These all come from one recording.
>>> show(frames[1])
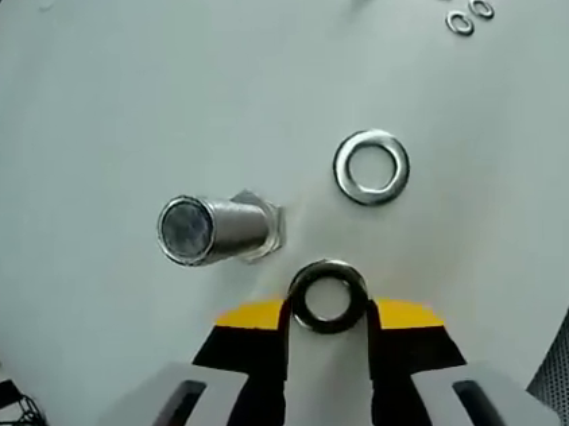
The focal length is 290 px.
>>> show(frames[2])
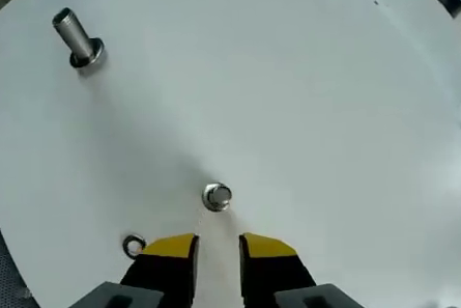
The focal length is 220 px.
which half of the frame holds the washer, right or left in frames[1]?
right
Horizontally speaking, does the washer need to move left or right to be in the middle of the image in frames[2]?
right
